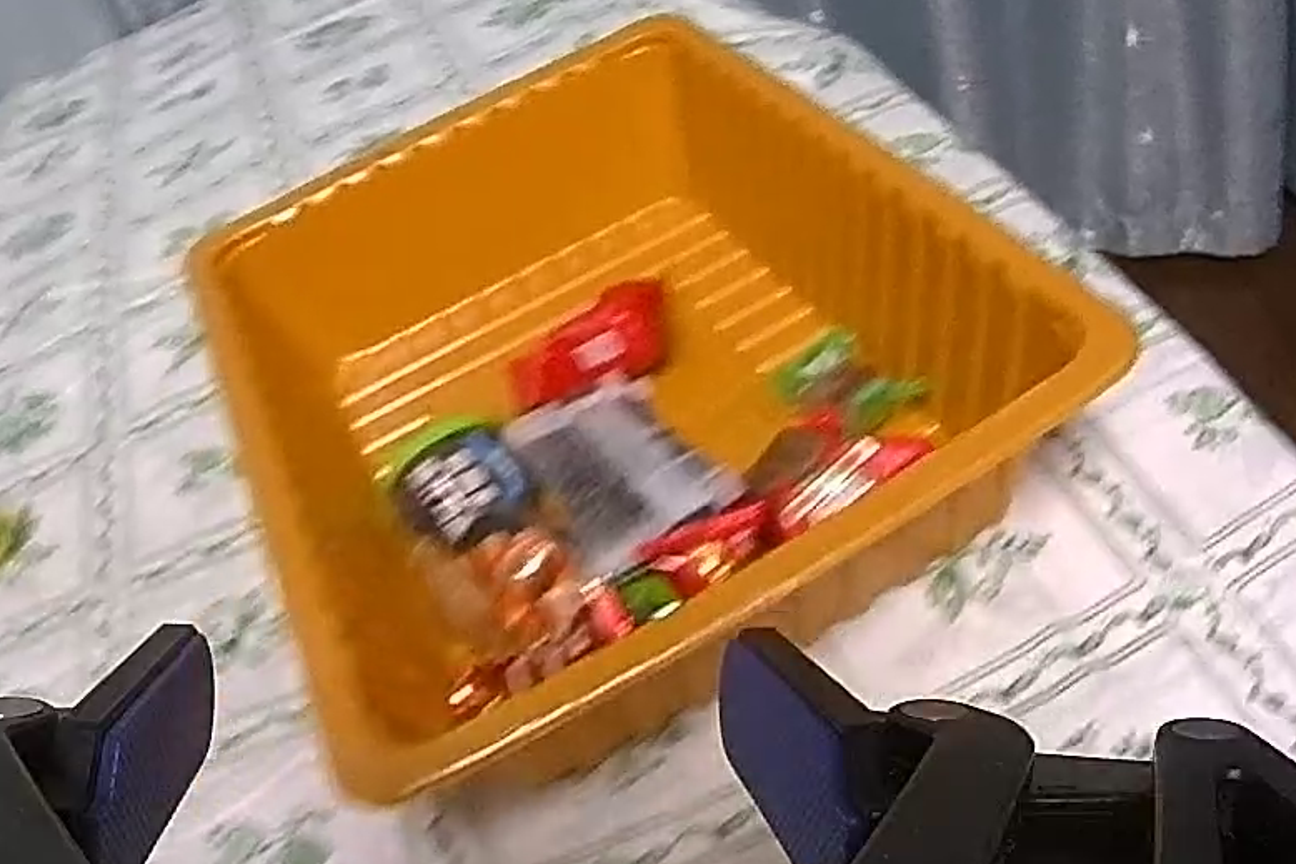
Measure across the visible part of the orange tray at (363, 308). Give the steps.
Actual size ~ 21.6 cm
Edges: (274, 564), (970, 206)
Size in pixels = sqrt((970 - 274)**2 + (564 - 206)**2) = 783 px
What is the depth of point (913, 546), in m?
0.304
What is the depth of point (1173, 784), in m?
0.075
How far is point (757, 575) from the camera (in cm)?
26.6
